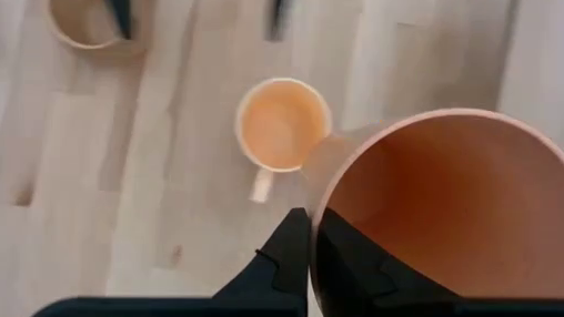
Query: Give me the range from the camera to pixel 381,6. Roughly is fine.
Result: 0.44 m.
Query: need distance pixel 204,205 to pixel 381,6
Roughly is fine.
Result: 0.32 m.
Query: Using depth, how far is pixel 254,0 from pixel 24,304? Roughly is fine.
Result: 0.43 m.
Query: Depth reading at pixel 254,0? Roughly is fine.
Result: 0.42 m.
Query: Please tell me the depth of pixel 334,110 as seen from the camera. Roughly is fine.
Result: 0.42 m.
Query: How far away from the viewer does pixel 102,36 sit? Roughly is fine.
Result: 0.40 m.
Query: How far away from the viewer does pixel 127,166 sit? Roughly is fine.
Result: 0.40 m.
